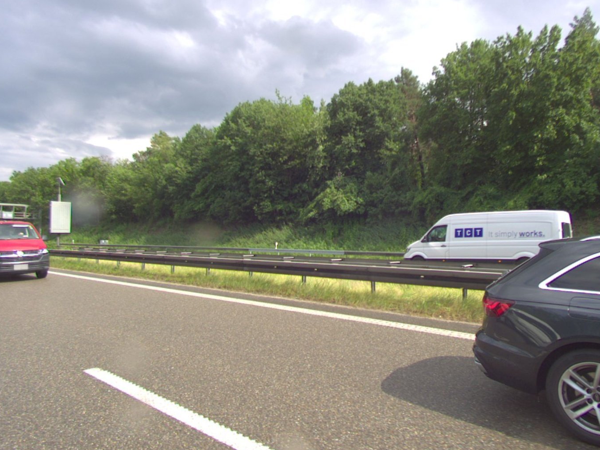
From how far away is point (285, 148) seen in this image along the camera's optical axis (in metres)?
48.5

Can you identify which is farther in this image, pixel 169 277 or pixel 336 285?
pixel 169 277

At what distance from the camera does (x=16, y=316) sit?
28.6 feet

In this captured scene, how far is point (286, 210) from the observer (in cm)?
5045

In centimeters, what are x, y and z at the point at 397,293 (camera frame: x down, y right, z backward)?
(141, 209, -932)

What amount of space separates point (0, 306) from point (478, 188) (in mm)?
34792

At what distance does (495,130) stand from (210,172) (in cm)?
4635

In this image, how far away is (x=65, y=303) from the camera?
10228mm

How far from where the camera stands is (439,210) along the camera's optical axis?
121 ft

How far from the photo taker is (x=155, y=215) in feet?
242

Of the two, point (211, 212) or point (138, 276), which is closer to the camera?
point (138, 276)

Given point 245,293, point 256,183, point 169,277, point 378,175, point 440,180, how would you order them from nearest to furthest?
1. point 245,293
2. point 169,277
3. point 440,180
4. point 378,175
5. point 256,183

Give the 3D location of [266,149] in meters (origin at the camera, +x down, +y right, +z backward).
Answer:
(-8.30, -3.73, -50.47)

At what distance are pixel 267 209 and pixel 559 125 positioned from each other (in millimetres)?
31764

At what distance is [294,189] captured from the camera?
52.7 meters

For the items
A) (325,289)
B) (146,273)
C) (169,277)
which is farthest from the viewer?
(146,273)

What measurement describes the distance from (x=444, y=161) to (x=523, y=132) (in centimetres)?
877

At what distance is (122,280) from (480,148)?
31.9 m

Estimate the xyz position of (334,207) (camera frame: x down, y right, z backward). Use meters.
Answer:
(-1.65, 3.45, -43.29)

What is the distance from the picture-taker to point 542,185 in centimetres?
3152

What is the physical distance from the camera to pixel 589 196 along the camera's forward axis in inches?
1208

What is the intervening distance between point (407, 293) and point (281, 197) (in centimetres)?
4239
